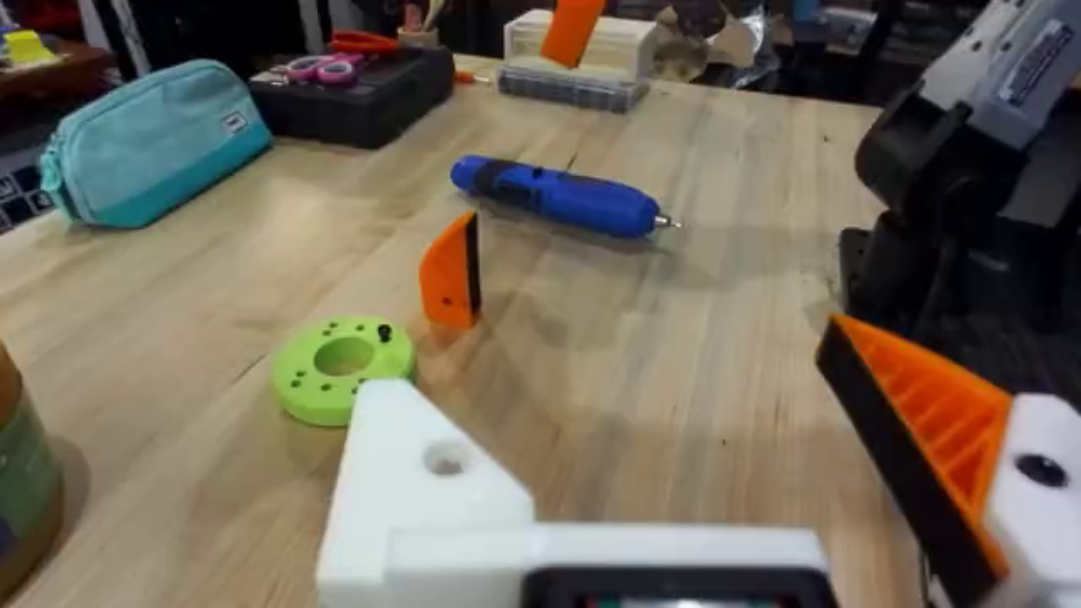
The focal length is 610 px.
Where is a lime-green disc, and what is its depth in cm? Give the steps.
Pixel: (355, 348)
Endpoints: (284, 407), (394, 326)
Span in the image = √((394 − 284)² + (407 − 326)²) = 137 px
True span ≈ 8.3 cm
Distance = focal length × true span / span in the image = 610 × 8.3 / 137 = 37.0 cm
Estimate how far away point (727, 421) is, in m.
0.381
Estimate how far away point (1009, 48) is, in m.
0.336
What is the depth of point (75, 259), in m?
0.507
